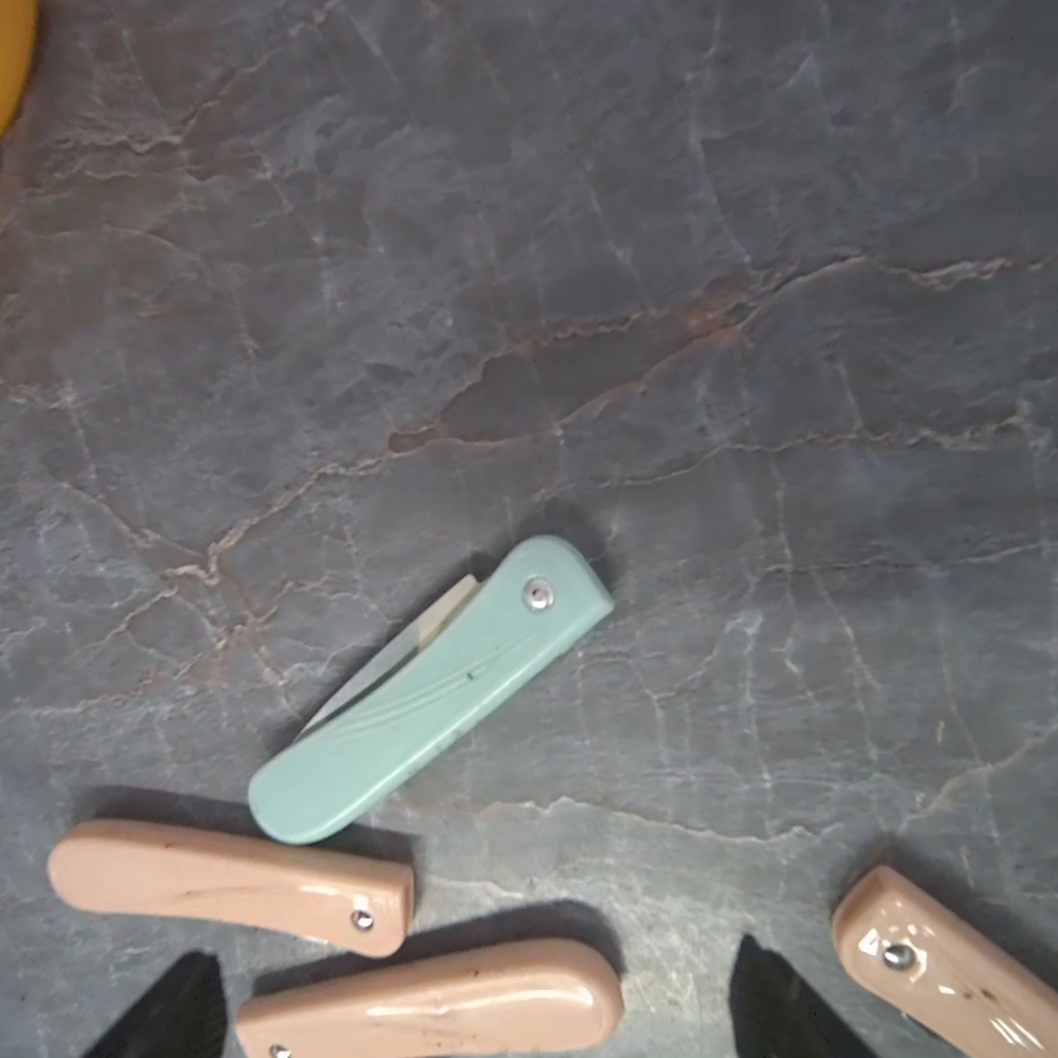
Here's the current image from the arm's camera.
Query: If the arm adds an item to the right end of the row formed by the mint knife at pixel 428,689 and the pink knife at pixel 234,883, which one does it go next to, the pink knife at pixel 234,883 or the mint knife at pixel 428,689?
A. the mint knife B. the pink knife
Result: A
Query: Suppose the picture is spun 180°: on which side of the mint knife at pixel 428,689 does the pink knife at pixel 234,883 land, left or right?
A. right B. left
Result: A
